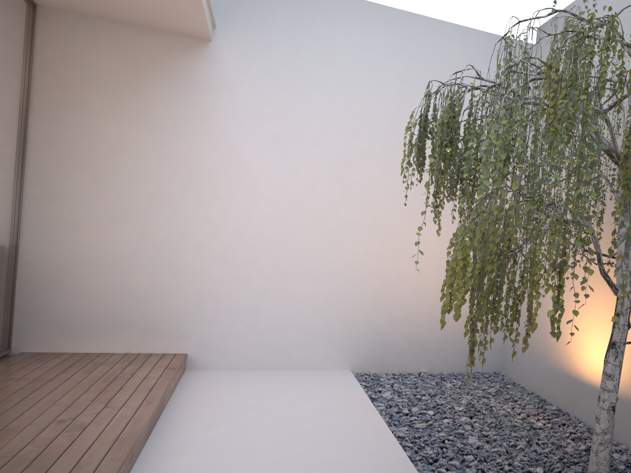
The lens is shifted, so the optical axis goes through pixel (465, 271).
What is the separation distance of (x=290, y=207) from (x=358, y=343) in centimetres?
133

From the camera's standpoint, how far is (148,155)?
12.9ft

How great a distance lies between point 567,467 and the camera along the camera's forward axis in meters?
2.97

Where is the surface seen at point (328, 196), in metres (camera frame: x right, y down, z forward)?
(-1.15, -0.65, 4.44)

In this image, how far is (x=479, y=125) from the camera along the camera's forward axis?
8.55ft

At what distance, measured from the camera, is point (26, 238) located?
370 cm

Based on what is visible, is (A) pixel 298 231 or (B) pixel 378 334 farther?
(B) pixel 378 334

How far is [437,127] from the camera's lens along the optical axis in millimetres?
2562

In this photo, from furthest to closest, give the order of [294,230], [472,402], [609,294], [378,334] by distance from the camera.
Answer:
[378,334] > [294,230] > [472,402] > [609,294]

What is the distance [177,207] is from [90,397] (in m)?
1.65

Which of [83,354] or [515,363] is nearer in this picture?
[83,354]

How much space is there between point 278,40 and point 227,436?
122 inches

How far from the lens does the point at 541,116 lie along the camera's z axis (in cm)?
207

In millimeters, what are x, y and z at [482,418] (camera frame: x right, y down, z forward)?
(168, 1047, 3691)

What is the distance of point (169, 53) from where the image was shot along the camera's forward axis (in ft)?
12.9

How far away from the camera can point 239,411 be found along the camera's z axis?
3313mm

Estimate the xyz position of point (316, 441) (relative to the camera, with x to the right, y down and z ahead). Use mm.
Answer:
(-802, 961, 2932)

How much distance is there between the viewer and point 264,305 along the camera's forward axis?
170 inches

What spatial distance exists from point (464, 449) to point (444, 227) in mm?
2299

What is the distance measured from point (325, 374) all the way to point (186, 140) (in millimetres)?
2181

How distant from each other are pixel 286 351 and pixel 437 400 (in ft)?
4.60

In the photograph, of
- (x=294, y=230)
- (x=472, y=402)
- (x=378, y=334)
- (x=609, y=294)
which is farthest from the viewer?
(x=378, y=334)

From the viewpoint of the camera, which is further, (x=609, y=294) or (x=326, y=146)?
(x=326, y=146)
